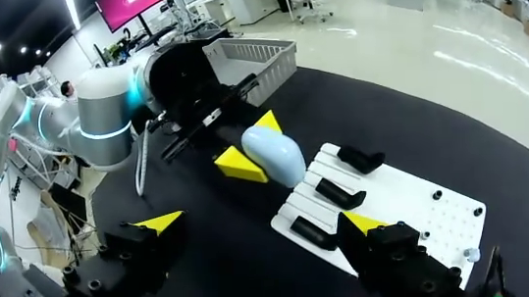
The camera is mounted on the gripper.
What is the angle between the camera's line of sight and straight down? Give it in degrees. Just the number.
42
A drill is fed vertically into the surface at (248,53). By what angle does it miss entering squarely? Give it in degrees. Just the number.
81
